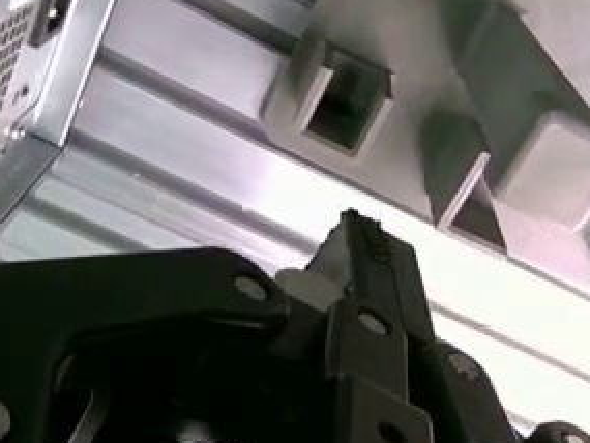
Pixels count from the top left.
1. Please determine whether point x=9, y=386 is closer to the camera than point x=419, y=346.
yes
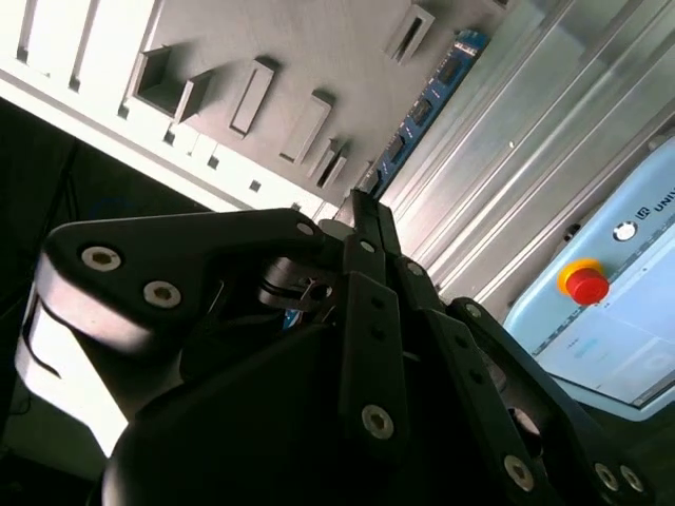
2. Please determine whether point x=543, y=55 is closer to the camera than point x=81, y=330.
no
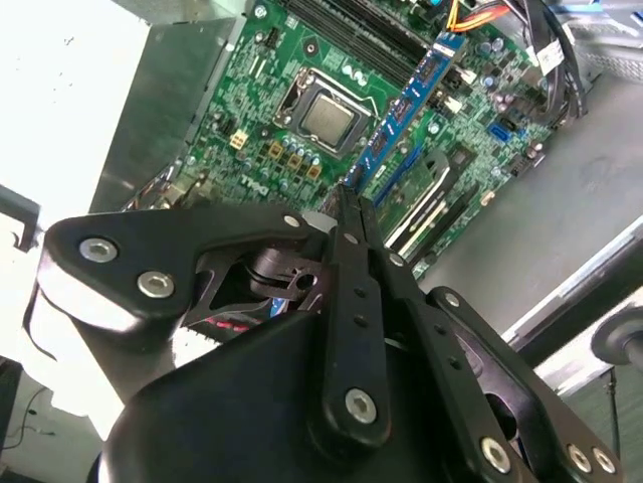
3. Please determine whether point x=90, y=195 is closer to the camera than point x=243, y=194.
yes
